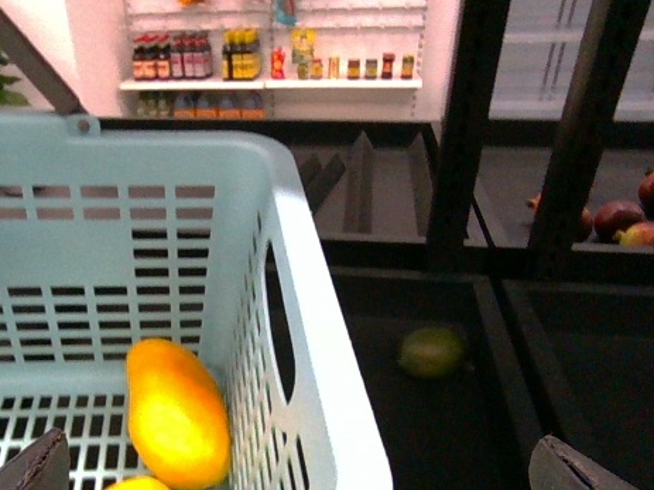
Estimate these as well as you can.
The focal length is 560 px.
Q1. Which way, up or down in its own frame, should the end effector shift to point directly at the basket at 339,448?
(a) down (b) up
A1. (a) down

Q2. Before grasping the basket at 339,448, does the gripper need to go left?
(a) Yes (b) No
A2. (b) No

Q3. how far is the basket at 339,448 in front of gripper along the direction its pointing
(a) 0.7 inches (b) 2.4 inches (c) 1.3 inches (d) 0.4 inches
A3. (b) 2.4 inches

